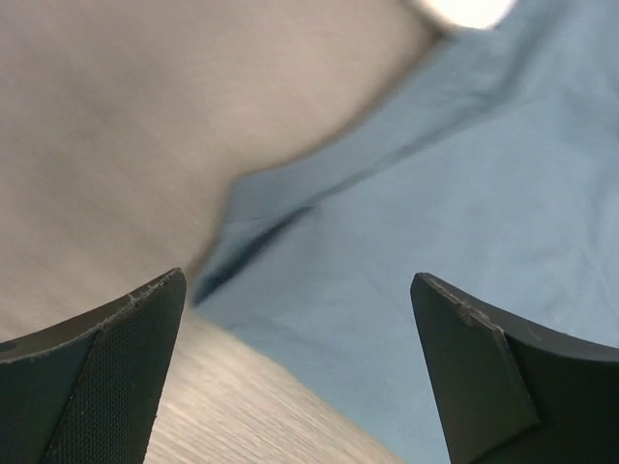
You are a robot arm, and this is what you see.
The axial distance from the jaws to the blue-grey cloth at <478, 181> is 12 centimeters.
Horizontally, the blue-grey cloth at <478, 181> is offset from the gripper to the right.
